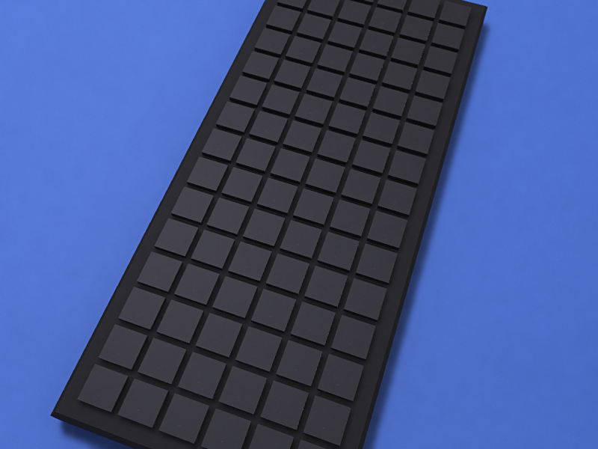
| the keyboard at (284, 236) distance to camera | 29.7 cm |
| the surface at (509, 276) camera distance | 30.3 cm |
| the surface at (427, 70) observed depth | 34.5 cm |
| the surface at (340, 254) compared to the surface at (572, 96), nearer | the surface at (340, 254) |
